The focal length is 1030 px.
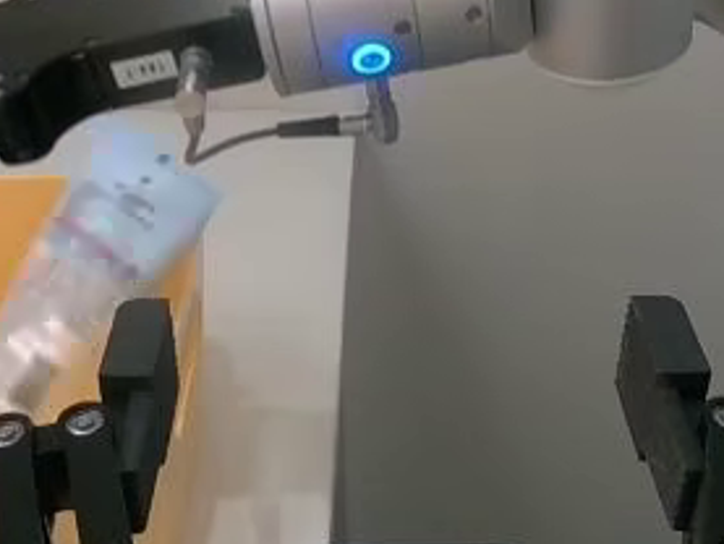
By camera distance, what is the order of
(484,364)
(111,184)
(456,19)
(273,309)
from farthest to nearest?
(484,364)
(273,309)
(111,184)
(456,19)

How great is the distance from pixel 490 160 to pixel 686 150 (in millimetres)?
160

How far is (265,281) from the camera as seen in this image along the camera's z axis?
0.61 m

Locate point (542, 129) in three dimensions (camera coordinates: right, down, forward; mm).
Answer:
(145, -115, 823)

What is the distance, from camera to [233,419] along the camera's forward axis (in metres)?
0.50

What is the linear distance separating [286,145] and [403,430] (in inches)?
13.80

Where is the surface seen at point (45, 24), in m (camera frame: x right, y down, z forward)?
(-0.104, -0.081, 0.333)

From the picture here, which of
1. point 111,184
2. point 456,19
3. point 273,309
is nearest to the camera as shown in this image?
point 456,19

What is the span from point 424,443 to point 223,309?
1.531 feet

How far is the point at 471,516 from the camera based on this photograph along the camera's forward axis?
41.78 inches

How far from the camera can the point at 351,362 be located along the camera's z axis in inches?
37.45

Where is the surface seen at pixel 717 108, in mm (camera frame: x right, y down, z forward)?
(284, -131, 814)

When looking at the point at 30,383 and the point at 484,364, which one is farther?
the point at 484,364

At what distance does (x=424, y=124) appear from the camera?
0.82 metres

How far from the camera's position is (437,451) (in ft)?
3.32

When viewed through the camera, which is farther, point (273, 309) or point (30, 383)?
point (273, 309)

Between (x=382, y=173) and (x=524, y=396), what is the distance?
0.27 metres

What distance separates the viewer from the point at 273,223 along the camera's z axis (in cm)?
66.5

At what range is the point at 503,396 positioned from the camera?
0.97 metres

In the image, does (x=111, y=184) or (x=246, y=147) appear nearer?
(x=111, y=184)

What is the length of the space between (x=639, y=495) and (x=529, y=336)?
0.779ft

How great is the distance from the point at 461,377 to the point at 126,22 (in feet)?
2.23

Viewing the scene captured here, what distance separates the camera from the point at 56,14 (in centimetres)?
33.7
